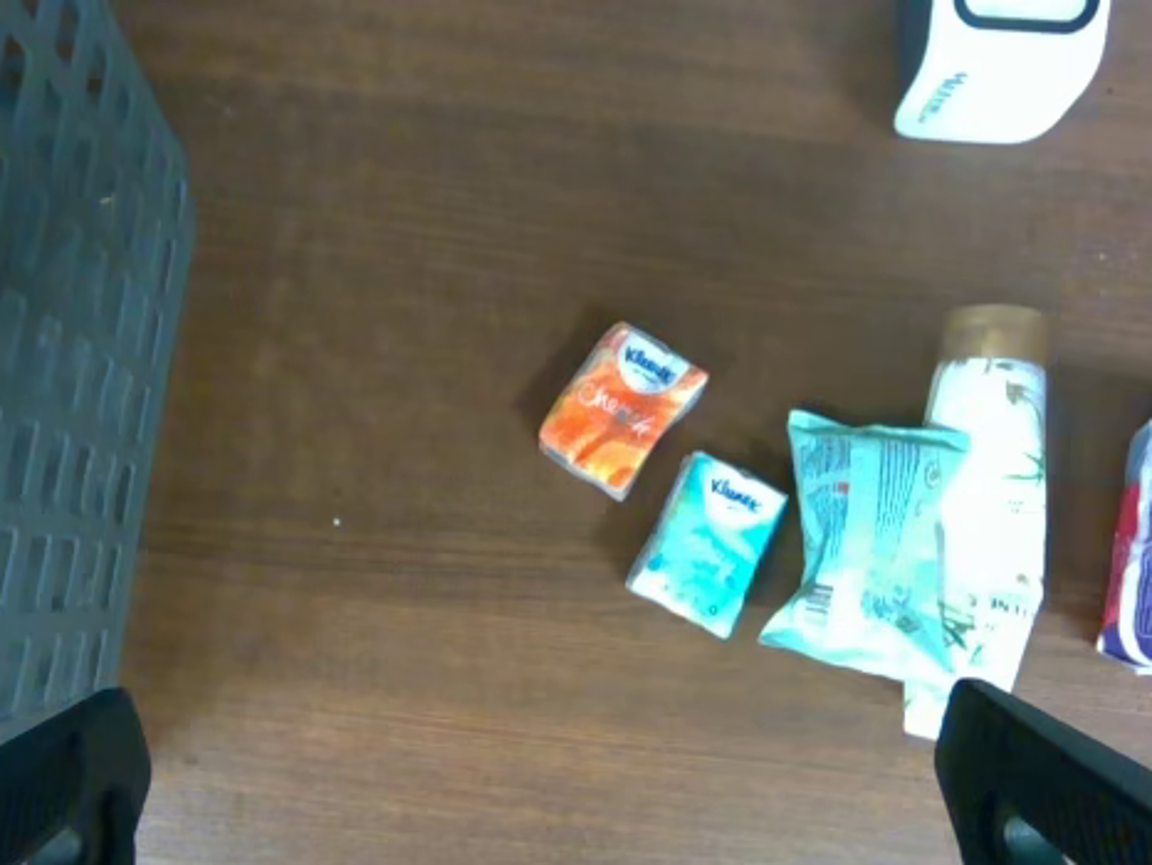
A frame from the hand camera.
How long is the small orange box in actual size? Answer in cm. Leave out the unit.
7.7
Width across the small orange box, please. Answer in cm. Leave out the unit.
5.1
